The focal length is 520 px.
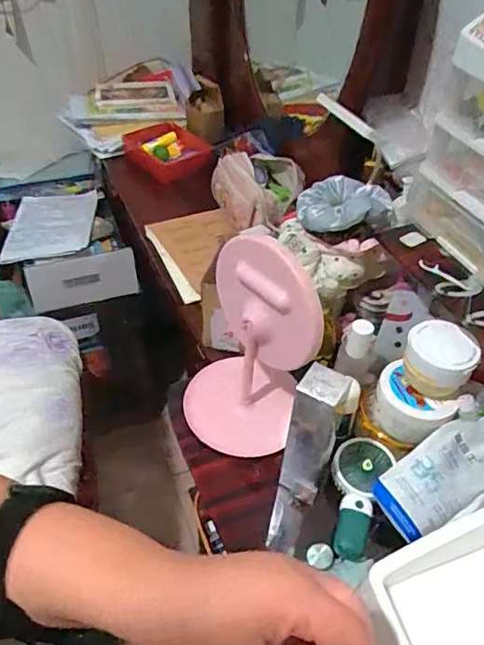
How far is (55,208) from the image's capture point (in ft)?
4.40

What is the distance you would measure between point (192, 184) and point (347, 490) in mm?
980

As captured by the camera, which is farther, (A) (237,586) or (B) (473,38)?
(B) (473,38)

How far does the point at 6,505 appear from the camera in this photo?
11.24 inches

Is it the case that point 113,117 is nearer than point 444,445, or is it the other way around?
point 444,445

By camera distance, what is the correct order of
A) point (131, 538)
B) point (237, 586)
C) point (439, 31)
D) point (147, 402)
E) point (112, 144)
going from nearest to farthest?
point (237, 586) → point (131, 538) → point (439, 31) → point (112, 144) → point (147, 402)

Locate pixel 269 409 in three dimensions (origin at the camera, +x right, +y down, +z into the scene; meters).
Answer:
(0.039, 0.122, 0.726)

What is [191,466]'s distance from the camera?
0.68 m

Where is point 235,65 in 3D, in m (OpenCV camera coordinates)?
(-0.015, -0.571, 1.164)

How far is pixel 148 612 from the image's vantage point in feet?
0.79

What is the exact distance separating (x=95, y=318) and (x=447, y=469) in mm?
879

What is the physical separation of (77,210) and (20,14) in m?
0.59

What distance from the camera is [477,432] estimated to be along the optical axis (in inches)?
24.21

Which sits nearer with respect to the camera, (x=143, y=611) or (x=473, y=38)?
(x=143, y=611)

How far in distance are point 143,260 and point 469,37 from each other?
746mm

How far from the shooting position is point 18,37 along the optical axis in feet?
4.77

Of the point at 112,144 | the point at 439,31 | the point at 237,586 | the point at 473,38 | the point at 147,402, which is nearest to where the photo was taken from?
the point at 237,586

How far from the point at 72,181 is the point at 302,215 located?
94.7 cm

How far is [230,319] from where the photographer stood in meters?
0.77

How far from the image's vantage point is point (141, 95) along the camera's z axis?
1.40 m

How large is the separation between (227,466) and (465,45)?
22.30 inches

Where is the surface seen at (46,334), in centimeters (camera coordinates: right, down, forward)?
(-35.2, 2.1, 92.8)

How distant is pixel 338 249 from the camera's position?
2.302 feet
